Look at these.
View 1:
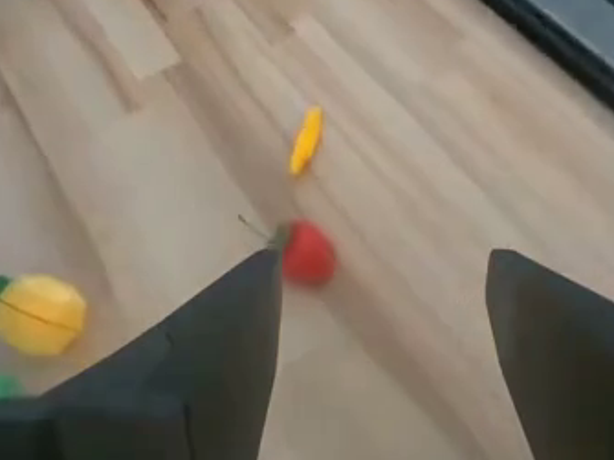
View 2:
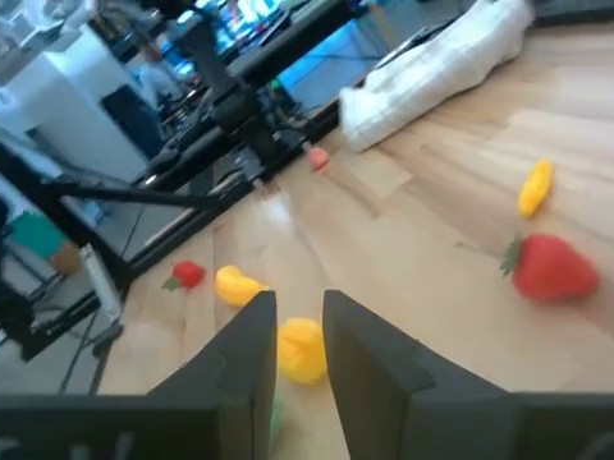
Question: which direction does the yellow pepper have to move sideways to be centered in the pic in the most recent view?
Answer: Left

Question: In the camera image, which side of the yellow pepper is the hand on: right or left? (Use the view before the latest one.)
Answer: Right

